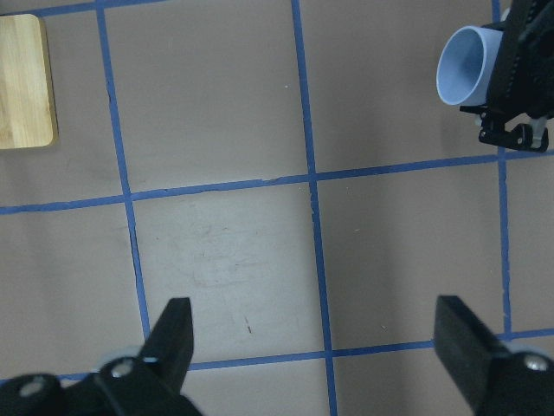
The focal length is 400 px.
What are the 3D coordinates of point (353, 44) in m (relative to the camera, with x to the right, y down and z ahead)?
(0.094, -0.209, 0.509)

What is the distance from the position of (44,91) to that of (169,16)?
18.2cm

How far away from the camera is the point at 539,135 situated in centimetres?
34.2

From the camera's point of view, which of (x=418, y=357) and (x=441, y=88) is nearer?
(x=441, y=88)

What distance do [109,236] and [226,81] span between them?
251 mm

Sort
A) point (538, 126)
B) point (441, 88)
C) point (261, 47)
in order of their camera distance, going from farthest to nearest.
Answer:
point (261, 47)
point (441, 88)
point (538, 126)

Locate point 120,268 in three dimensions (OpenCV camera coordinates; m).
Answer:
(-0.208, 0.077, 0.527)

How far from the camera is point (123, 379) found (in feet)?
0.30

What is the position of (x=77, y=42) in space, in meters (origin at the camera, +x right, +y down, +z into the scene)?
(-0.257, -0.212, 0.510)

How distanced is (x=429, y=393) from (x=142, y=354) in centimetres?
52.7

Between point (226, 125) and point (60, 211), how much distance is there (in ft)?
0.80

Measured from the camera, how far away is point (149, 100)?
0.51 meters

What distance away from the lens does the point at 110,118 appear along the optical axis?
1.692 ft

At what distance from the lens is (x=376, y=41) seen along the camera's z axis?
1.671ft

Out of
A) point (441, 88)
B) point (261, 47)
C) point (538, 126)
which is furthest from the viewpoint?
point (261, 47)

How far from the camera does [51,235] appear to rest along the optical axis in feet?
1.72

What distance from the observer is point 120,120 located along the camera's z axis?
516 millimetres

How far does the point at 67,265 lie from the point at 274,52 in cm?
38.7

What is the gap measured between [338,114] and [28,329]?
0.50 metres

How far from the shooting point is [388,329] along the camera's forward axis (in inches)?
20.80

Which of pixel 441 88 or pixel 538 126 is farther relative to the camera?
pixel 441 88

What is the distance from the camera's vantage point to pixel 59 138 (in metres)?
0.52
